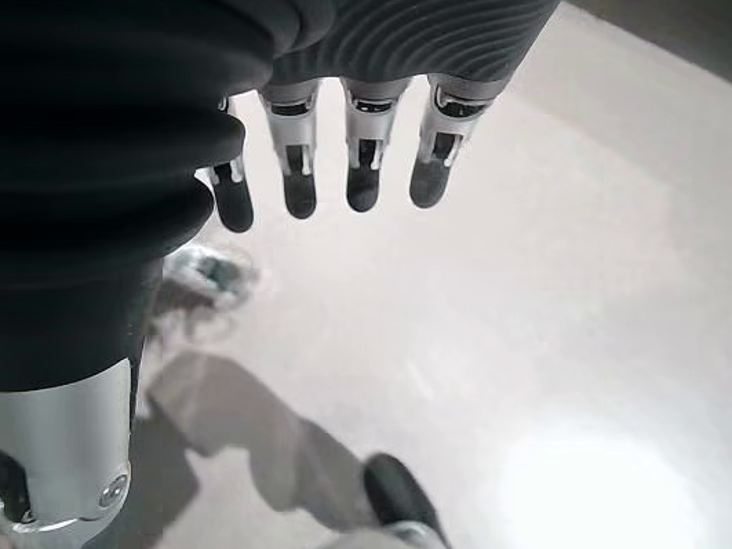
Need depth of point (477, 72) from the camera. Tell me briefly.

About 9.1 cm from the camera.

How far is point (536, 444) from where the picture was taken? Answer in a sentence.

I'd say 56.3 cm.

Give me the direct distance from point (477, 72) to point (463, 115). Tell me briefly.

Around 1.9 cm, point to point.

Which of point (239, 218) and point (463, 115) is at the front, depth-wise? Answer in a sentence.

Point (463, 115) sits closer.

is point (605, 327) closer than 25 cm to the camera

no

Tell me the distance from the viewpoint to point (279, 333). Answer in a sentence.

I'd estimate 64.5 cm.

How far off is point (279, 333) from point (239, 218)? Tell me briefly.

Somewhere around 52.9 cm.

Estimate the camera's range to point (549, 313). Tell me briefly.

Roughly 60.7 cm from the viewpoint.

